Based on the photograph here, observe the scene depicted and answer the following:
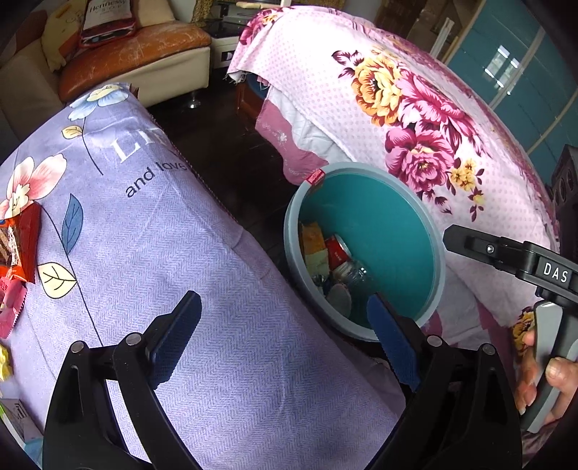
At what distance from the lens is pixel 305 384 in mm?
120

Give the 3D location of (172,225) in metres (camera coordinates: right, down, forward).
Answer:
(-0.079, -0.007, 0.146)

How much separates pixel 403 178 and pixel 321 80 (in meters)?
0.237

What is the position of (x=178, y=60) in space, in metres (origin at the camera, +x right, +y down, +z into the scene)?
(-0.401, -0.674, 0.590)

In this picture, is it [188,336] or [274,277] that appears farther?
[274,277]

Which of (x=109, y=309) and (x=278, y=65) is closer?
(x=109, y=309)

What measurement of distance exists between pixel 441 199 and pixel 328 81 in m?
0.293

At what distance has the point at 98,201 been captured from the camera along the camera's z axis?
0.140m

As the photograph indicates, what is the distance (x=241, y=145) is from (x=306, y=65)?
59.6 centimetres

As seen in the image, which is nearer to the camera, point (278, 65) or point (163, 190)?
point (163, 190)

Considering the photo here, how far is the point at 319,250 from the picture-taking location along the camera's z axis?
0.330m

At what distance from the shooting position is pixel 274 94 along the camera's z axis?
473 millimetres

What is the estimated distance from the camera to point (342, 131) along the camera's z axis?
38.6 cm

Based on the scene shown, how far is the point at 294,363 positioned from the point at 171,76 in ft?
3.228

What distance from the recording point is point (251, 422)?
0.335 ft

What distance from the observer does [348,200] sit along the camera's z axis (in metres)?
0.349

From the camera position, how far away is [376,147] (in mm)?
346
